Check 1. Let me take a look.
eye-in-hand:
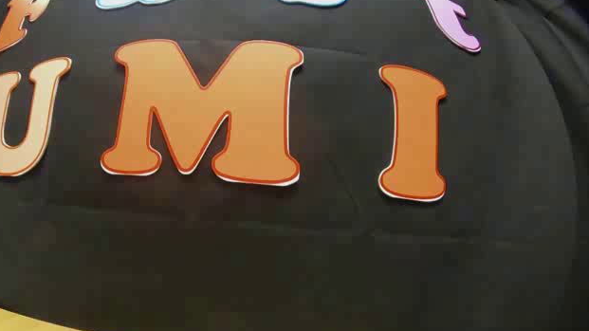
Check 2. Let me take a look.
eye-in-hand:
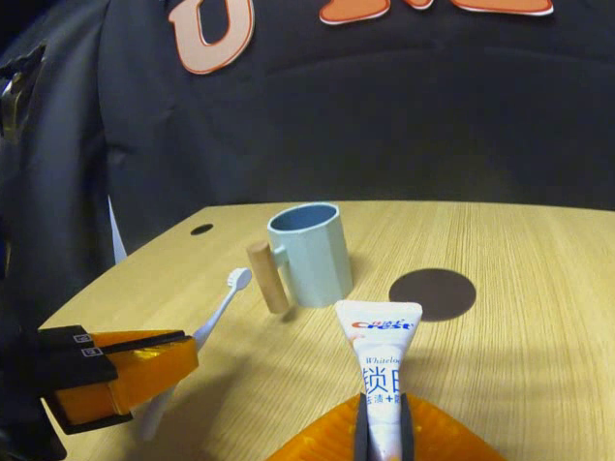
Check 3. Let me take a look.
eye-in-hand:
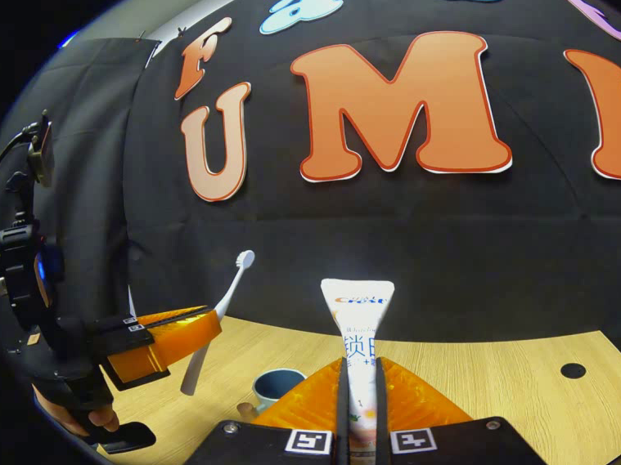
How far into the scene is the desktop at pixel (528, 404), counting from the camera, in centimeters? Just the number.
23.9
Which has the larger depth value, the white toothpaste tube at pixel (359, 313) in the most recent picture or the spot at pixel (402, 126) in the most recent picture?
spot at pixel (402, 126) in the most recent picture
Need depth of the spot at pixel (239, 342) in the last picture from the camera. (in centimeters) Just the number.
65.2
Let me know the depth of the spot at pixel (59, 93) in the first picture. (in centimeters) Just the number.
56.9
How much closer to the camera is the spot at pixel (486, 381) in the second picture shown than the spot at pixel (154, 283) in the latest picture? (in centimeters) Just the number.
67.6
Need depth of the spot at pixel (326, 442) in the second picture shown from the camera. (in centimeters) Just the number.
9.0
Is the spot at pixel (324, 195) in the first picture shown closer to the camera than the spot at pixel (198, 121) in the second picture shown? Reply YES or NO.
YES.
